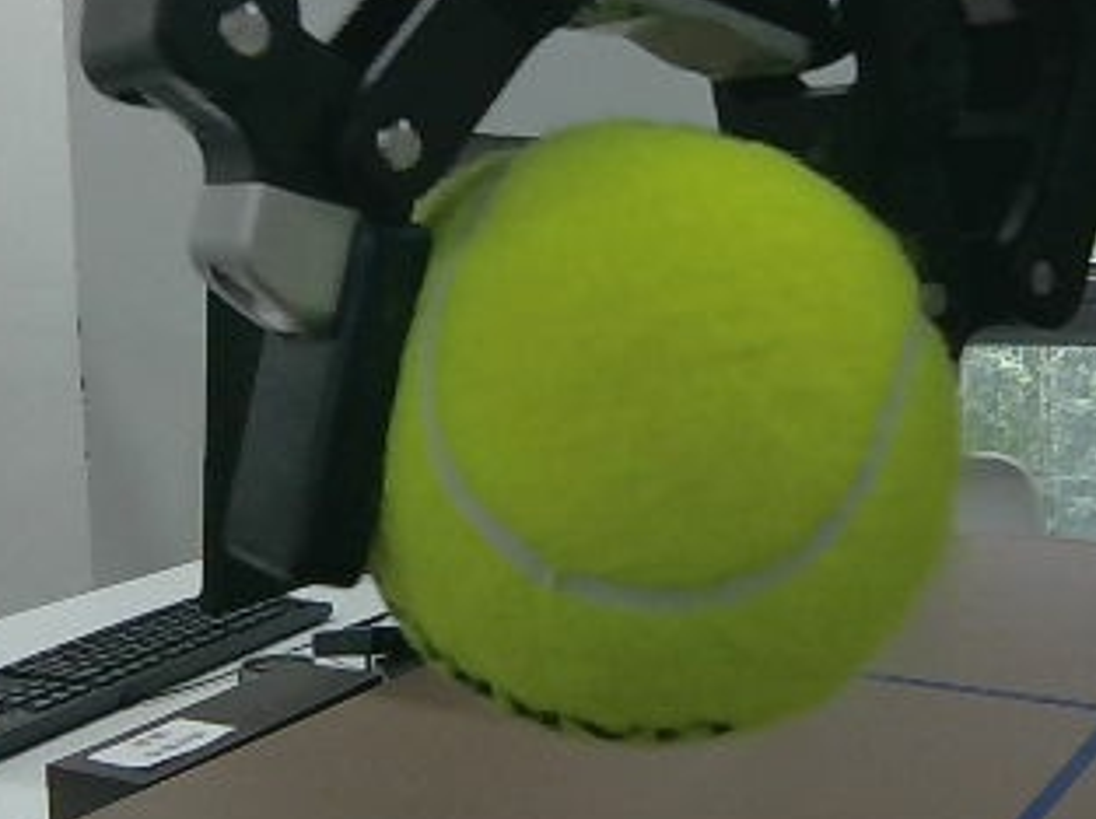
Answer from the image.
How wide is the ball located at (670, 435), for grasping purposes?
78 millimeters
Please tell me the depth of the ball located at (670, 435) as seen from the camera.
211 millimeters
